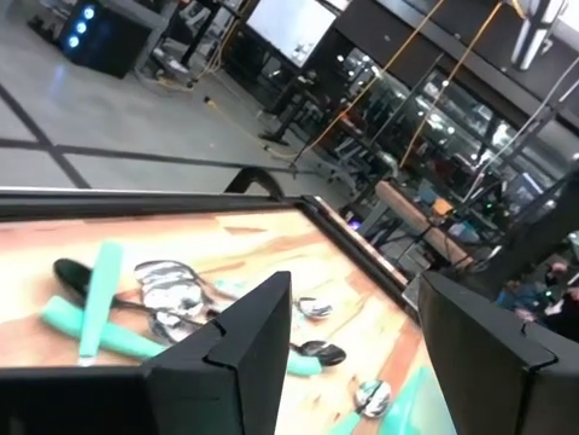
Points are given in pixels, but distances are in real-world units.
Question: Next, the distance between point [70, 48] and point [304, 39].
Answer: 291 cm

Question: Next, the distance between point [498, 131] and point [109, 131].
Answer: 422 cm

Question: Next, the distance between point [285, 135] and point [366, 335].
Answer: 496 cm

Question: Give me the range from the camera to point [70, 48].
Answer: 299 cm

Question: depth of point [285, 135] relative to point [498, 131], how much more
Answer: 80 cm

